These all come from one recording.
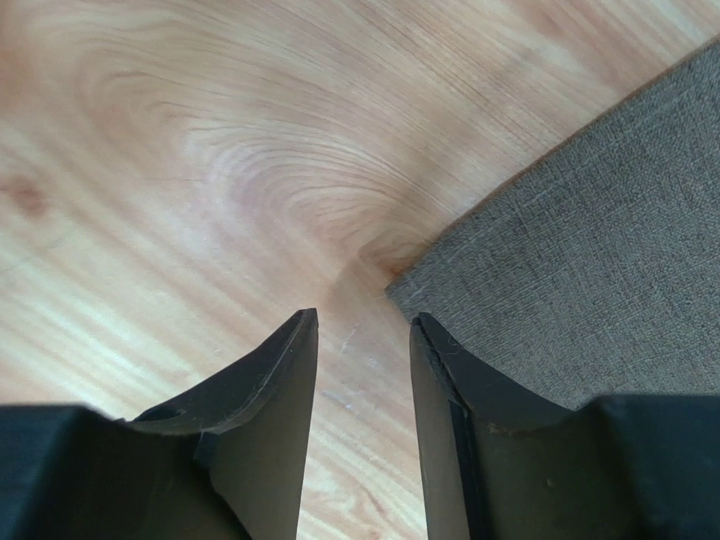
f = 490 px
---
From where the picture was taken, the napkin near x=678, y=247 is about 16 cm away.
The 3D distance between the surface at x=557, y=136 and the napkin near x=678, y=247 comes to 6 cm.
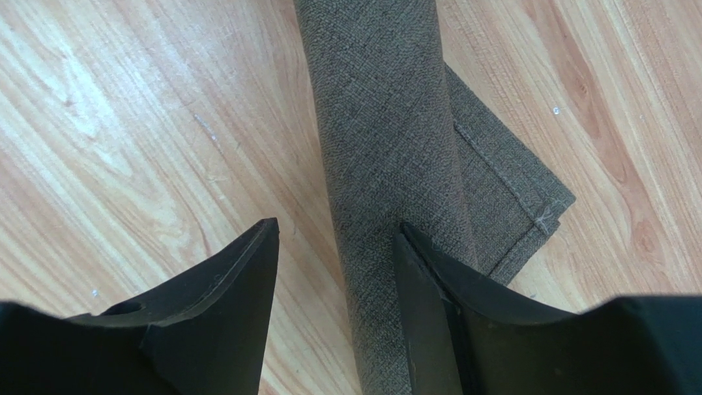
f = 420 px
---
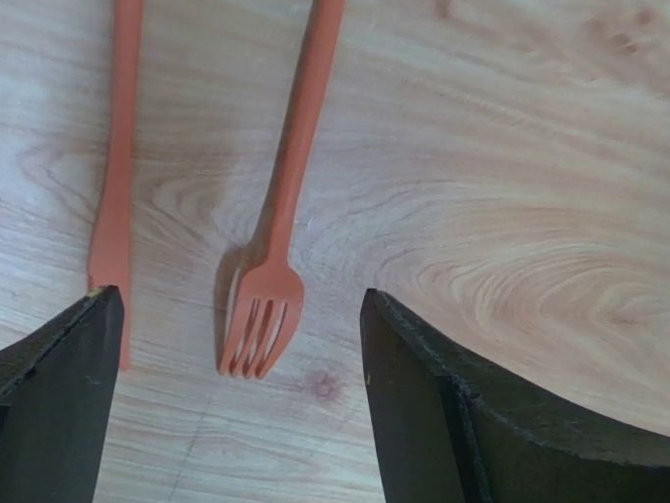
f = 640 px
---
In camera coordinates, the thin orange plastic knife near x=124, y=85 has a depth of 19 cm.
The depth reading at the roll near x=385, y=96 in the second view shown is 14 cm.
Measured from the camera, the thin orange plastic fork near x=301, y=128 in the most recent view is 21 cm away.
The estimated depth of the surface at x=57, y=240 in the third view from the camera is 20 cm.
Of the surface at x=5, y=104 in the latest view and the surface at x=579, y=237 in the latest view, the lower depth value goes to the surface at x=5, y=104 in the latest view.
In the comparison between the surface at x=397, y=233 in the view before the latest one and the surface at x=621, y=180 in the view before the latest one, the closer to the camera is the surface at x=397, y=233 in the view before the latest one.
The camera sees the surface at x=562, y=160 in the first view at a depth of 15 cm.
